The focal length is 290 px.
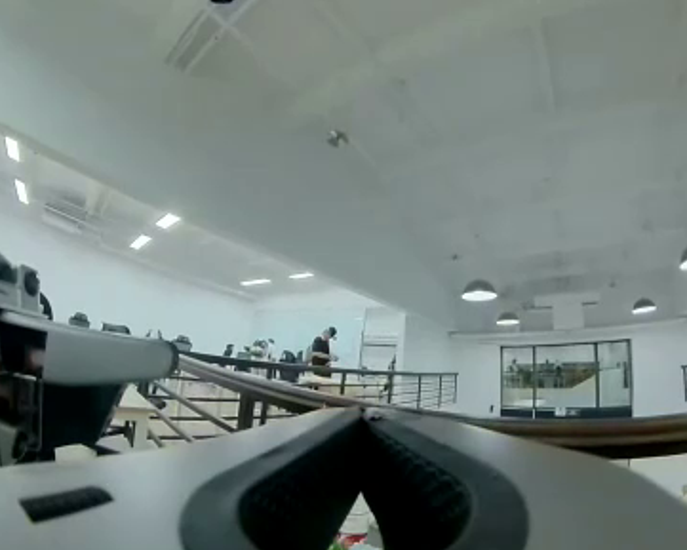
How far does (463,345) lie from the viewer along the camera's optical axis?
701.8 centimetres

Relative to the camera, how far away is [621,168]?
262.6 cm

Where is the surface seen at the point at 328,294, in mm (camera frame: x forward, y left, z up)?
(6888, 370, -459)

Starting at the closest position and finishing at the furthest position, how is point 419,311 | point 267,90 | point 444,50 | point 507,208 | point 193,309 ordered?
point 444,50 < point 267,90 < point 507,208 < point 419,311 < point 193,309

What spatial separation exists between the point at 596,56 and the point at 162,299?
8.837m

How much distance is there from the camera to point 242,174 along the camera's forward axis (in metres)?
2.802

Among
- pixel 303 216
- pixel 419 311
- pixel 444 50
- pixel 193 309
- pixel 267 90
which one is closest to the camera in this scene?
pixel 444 50

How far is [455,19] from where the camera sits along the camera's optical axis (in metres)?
1.717

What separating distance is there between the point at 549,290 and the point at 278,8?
7.070 m

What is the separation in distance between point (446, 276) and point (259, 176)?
4.924 meters

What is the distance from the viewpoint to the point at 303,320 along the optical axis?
687.8 cm

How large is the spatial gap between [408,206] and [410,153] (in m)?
1.146

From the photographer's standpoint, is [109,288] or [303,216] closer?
[303,216]

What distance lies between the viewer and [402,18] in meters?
1.801

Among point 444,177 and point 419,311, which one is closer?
point 444,177

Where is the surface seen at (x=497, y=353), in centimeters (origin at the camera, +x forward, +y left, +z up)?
(657.4, -388.2, -201.8)

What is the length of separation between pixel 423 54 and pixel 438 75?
307 mm

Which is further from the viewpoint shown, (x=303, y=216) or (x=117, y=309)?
(x=117, y=309)

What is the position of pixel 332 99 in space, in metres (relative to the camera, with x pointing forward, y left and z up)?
(2.645, 0.135, 1.791)

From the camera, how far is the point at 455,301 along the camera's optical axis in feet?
22.944

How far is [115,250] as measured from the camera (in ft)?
18.978

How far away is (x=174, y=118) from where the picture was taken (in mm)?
2219

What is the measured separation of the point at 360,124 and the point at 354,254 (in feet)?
5.882
